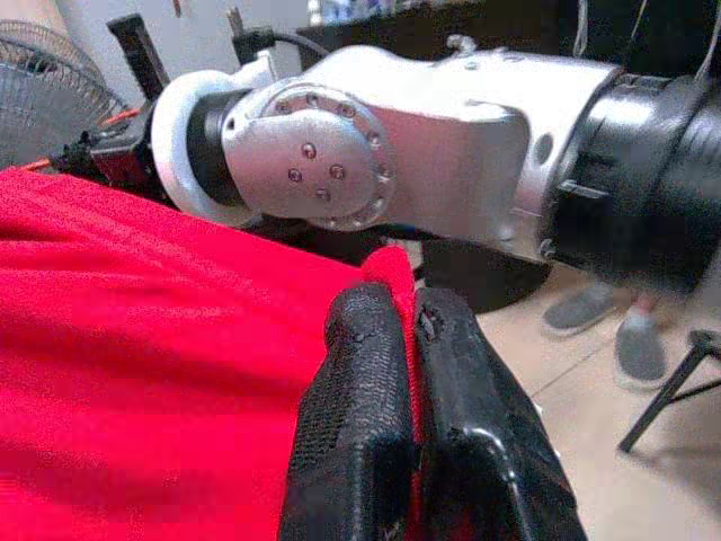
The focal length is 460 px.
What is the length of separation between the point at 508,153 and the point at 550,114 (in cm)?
1.5

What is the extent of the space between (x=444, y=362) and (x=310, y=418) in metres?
0.021

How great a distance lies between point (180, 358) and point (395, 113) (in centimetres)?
9.6

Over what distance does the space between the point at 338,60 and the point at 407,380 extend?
0.431ft

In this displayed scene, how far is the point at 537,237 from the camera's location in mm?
137

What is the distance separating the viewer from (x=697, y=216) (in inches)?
4.34

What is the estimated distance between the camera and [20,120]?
599mm

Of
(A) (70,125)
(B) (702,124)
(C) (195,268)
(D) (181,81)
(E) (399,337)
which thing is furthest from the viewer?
(A) (70,125)

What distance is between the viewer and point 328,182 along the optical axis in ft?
0.522

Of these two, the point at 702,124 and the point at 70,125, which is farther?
the point at 70,125

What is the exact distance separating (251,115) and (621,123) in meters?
0.117

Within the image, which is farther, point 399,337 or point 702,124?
point 702,124

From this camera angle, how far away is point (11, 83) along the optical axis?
586 millimetres

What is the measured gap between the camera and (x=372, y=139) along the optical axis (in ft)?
0.481

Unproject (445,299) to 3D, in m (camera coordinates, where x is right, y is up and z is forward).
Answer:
(0.015, -0.005, 0.083)

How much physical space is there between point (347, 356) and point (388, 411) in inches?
0.45

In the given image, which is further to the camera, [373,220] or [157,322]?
[373,220]

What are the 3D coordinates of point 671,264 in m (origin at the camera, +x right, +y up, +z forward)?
(0.081, 0.003, 0.119)

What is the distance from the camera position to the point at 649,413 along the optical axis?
94.4 centimetres

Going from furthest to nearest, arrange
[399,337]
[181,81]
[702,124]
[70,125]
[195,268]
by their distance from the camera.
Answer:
[70,125] > [181,81] > [195,268] > [702,124] > [399,337]

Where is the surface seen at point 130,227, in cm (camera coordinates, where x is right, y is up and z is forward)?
(-8.1, 1.7, 15.9)

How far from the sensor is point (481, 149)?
131 millimetres

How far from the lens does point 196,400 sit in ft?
0.421
